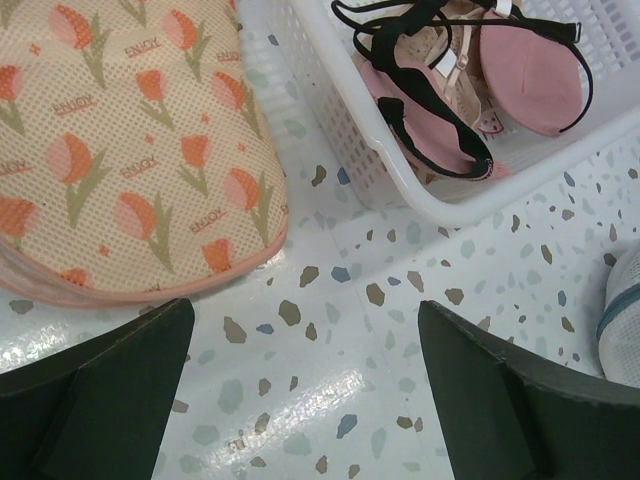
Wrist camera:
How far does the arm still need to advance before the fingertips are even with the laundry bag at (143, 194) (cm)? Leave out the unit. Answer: 9.4
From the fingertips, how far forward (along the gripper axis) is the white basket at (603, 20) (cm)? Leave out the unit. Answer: 32.8
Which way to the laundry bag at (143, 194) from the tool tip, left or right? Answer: left
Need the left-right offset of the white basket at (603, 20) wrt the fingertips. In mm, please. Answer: right: 279
